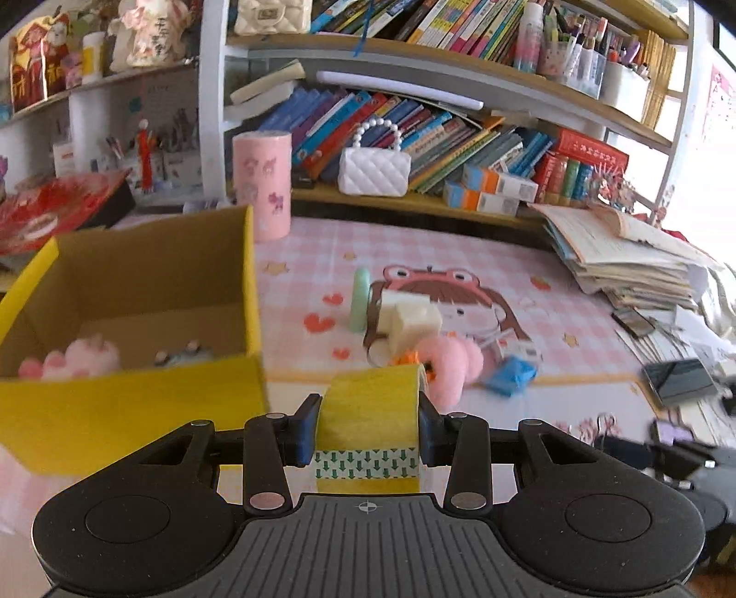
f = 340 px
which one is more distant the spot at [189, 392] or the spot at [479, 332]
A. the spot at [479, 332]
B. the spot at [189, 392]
A.
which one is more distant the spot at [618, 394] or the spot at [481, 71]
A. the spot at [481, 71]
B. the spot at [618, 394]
A.
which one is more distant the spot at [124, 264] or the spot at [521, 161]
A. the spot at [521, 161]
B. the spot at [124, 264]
A.
